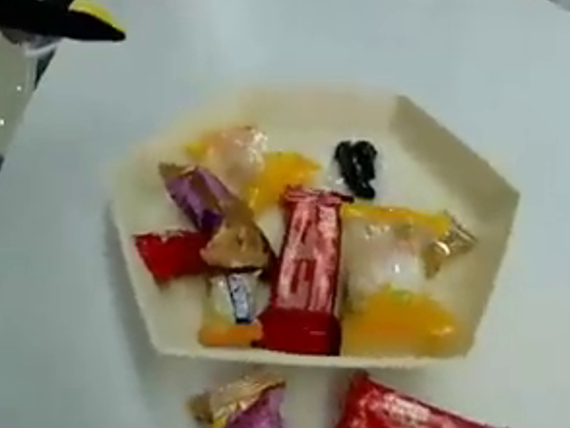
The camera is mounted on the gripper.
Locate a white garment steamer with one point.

I don't see a white garment steamer.

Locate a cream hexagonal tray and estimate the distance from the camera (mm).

x=477, y=177, 218 millimetres

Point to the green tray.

I can't answer that: there isn't a green tray in the photo.

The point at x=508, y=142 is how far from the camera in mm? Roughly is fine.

Estimated at 298 millimetres.

